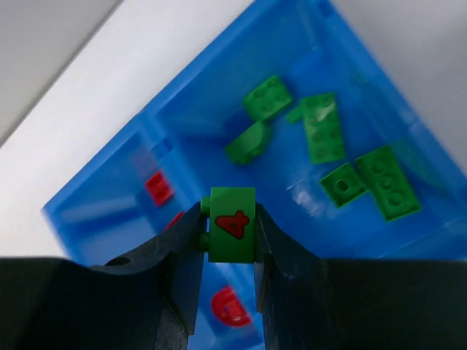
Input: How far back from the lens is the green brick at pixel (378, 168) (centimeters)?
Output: 25.2
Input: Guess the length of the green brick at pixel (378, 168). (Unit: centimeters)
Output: 6.2
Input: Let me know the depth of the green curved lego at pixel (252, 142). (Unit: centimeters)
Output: 27.7
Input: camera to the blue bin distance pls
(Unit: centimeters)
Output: 32.1
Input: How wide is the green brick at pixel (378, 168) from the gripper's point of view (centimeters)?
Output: 3.0
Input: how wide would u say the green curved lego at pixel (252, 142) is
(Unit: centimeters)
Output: 2.7
